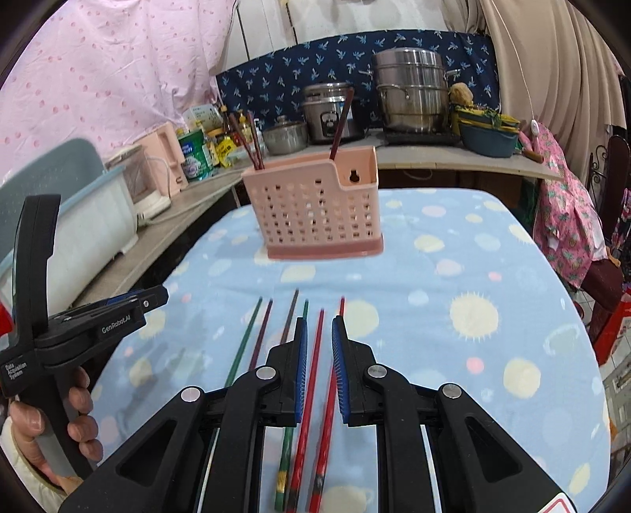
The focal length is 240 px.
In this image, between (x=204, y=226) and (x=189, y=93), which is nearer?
(x=204, y=226)

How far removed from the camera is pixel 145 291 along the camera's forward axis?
169mm

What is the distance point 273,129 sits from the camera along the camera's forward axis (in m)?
0.856

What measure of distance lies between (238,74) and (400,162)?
104.4cm

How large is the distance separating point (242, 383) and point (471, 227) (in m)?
0.422

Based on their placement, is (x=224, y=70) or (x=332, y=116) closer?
(x=332, y=116)

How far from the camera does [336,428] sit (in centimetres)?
17.7

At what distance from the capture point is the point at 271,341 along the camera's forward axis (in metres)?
0.267

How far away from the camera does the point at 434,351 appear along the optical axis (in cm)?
21.3

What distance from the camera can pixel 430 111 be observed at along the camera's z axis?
0.650 meters

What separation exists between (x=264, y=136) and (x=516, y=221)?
91.0 cm

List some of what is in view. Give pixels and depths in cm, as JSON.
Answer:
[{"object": "pink perforated utensil holder", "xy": [315, 209], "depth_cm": 32.4}, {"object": "red chopstick", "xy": [315, 355], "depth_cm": 24.1}]

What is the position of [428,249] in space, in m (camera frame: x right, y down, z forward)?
(0.165, -0.023, 0.337)

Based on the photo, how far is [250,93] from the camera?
1.039 metres

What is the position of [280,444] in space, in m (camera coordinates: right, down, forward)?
(-0.033, 0.158, 0.171)

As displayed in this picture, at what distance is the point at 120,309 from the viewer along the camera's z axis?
0.113m

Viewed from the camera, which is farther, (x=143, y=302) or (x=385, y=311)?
(x=385, y=311)

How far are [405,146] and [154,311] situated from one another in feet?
2.823
